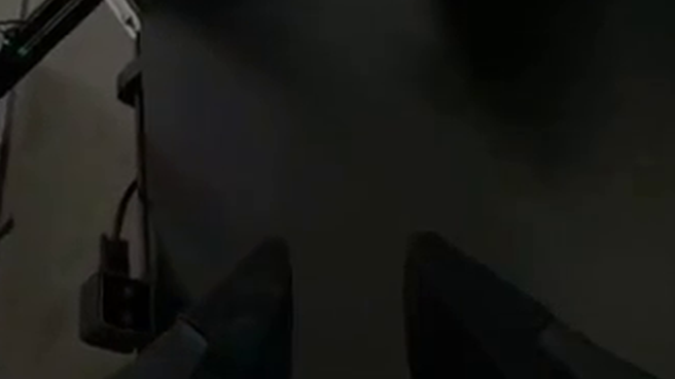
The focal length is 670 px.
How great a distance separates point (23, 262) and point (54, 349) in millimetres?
469

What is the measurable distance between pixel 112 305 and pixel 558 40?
0.326 metres

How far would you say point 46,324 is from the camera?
2095mm

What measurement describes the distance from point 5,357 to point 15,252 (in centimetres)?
40.6

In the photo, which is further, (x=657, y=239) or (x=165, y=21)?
(x=165, y=21)

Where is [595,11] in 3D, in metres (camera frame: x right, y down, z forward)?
(0.134, -0.094, 0.358)

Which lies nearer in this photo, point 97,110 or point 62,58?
point 97,110

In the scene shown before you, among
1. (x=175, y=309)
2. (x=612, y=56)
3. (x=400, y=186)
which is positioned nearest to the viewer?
(x=612, y=56)

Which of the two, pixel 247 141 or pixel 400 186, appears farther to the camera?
pixel 247 141

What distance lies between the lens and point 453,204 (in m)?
0.368

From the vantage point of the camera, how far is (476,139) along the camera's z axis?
37.4 cm

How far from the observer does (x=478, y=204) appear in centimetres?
35.9

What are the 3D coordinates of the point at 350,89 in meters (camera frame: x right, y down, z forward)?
(0.008, -0.067, 0.445)

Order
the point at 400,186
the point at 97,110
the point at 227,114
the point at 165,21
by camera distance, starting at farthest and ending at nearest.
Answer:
the point at 97,110 → the point at 165,21 → the point at 227,114 → the point at 400,186

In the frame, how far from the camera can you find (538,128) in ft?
1.163

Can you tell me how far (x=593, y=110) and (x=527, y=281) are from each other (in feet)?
0.297

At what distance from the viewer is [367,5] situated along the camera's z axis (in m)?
0.466

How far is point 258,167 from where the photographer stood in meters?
0.470

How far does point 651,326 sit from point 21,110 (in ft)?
9.938

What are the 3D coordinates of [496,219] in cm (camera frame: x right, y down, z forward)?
(7.9, 1.4, 35.0)

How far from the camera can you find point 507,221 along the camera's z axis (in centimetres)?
34.6

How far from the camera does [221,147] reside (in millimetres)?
505

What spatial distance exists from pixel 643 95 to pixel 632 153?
30 millimetres
